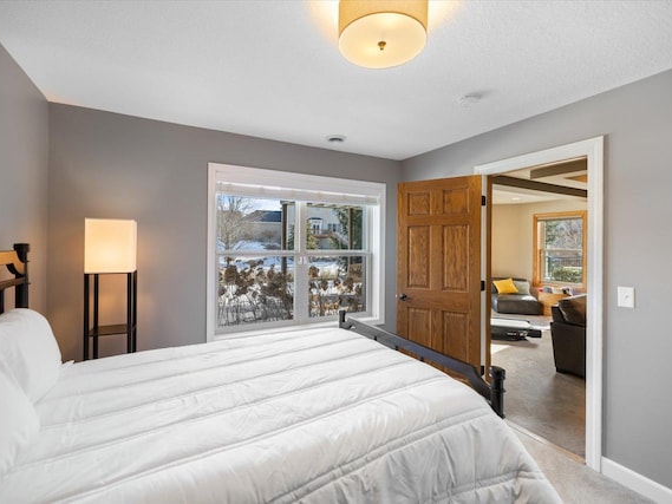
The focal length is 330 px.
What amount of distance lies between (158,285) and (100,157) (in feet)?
3.54

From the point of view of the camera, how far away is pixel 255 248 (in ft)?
11.0

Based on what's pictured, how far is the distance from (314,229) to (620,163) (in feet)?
8.48

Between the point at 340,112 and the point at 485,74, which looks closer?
the point at 485,74

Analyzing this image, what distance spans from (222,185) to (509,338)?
189 inches

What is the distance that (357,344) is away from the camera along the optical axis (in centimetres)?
212

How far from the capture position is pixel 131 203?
2630 millimetres

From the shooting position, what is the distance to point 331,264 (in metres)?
3.81

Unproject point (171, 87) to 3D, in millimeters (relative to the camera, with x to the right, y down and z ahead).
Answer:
(-1086, -1084, 2167)

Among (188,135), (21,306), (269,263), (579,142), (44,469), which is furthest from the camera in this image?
(269,263)

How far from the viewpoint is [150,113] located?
259cm

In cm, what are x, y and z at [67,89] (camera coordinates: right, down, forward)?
(-179, -109, 217)

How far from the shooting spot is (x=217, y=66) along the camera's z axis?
75.3 inches

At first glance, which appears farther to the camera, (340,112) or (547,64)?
(340,112)

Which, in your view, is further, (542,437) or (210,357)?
(542,437)

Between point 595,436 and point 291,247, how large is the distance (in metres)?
2.86

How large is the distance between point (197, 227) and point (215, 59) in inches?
57.4

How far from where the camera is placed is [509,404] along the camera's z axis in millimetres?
3099

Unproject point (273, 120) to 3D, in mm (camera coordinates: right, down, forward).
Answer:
(-522, -1086, 2735)

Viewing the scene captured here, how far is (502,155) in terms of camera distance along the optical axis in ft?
9.42

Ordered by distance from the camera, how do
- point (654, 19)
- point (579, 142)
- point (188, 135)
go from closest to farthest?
point (654, 19) → point (579, 142) → point (188, 135)

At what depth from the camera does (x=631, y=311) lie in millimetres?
2092

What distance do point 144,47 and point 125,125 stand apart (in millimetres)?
1095
